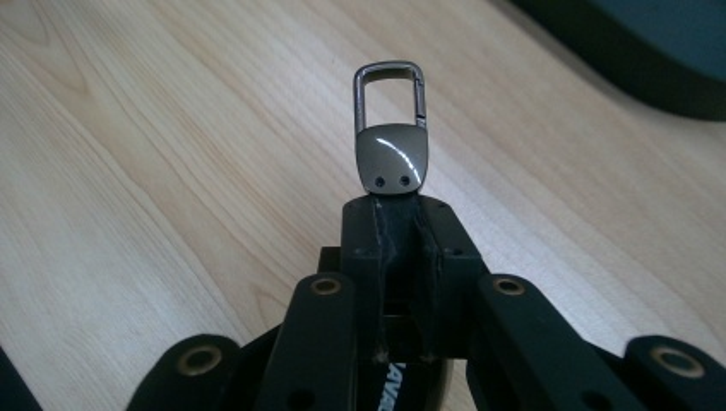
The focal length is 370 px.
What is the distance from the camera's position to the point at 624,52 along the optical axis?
0.564ft

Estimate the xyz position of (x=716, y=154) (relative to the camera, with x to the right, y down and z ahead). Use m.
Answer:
(0.171, -0.024, 0.179)

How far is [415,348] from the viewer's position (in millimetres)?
85

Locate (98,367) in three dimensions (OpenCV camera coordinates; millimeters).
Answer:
(-116, 71, 163)

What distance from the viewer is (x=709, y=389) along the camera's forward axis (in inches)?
1.99

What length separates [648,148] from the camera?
7.10 inches

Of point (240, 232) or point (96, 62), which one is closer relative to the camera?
point (240, 232)

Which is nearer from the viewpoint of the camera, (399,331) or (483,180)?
(399,331)

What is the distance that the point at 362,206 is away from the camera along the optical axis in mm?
98

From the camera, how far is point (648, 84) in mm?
175

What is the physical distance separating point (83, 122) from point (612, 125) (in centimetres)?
26.8

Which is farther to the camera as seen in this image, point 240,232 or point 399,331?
point 240,232

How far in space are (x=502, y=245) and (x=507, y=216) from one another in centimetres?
1.4

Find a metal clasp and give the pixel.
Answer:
(391,129)

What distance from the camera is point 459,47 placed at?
195 mm

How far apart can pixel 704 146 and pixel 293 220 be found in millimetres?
202

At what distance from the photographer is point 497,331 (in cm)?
6.2
